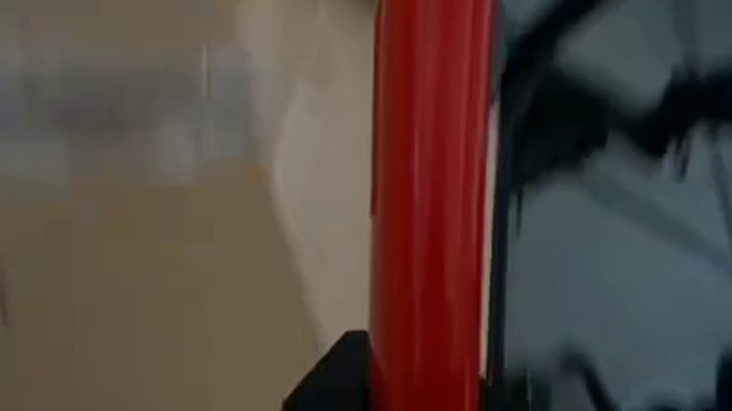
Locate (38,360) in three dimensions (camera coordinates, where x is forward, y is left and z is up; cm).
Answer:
(19.5, 11.7, -5.5)

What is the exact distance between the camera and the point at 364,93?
608mm

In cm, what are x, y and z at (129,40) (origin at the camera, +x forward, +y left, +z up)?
(26.5, 10.9, 7.6)

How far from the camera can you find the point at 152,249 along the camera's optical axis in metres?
0.234

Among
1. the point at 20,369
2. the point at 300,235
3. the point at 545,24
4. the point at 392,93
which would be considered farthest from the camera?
the point at 545,24

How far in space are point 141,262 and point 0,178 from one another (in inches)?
2.38

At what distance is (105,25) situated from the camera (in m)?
0.263

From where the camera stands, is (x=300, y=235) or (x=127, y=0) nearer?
(x=127, y=0)

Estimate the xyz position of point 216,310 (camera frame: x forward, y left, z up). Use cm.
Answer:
(23.8, 6.3, -4.4)

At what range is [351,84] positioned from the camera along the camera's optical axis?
605mm

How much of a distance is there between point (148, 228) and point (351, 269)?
28.1 centimetres

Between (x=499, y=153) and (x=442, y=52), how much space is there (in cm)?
62.8

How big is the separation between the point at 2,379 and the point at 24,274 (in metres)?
0.039

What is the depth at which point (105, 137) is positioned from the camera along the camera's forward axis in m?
0.241

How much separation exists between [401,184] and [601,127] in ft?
2.631

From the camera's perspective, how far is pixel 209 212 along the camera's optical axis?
254mm

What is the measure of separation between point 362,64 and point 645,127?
442 millimetres

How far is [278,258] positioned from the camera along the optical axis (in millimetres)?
264

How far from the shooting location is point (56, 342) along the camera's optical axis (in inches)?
7.89

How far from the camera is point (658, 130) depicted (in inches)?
32.11

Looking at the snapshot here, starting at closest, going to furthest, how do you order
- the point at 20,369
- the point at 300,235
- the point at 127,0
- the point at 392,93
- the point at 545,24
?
the point at 392,93 → the point at 20,369 → the point at 127,0 → the point at 300,235 → the point at 545,24
